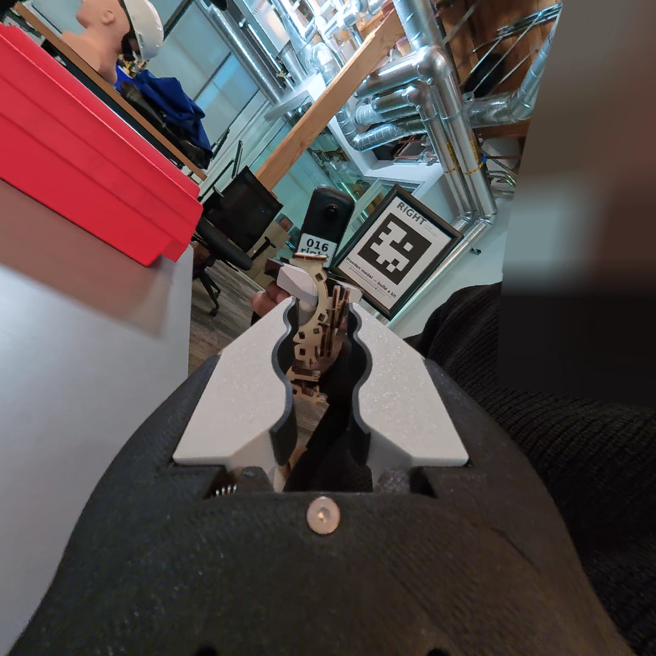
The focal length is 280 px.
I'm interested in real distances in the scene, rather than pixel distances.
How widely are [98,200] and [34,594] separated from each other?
323 millimetres

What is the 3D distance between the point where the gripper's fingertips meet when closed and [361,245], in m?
0.701

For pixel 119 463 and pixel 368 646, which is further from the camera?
pixel 119 463

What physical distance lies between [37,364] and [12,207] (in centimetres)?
18.7

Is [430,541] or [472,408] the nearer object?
[430,541]

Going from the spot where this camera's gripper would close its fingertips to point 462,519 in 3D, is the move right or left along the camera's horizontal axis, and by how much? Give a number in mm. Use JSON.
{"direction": "right", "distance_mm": 24}

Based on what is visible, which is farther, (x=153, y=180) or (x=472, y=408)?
(x=153, y=180)

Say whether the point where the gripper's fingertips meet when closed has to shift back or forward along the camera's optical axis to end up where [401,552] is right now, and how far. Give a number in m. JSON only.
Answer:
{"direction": "back", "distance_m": 0.107}

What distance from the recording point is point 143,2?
1.160 meters

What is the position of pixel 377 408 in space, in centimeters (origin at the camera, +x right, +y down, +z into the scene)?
(1.4, 2.2, 7.6)

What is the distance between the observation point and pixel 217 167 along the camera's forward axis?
476.1 centimetres

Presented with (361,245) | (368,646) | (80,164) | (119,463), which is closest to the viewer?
(368,646)

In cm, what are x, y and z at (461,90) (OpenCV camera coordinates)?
(125.0, -222.1, 257.2)

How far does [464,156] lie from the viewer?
242.1cm

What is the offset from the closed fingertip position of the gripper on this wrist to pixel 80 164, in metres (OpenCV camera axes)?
(-0.236, -0.142, 0.110)

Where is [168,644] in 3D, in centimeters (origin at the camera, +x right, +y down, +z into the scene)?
(-2.1, 4.3, 3.7)

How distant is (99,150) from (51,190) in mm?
63

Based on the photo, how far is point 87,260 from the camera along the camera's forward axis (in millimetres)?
257

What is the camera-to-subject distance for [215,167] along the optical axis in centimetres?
474.8

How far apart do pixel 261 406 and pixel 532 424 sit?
0.716 feet

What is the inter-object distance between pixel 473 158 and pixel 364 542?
3.083m

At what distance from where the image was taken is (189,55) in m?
4.809

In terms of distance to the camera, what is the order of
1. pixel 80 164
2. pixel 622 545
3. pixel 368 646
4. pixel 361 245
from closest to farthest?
1. pixel 368 646
2. pixel 622 545
3. pixel 80 164
4. pixel 361 245

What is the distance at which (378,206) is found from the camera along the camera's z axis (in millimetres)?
797

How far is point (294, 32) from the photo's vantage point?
3.436m

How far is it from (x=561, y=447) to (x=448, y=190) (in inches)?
138.95

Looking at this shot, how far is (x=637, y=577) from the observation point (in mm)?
133
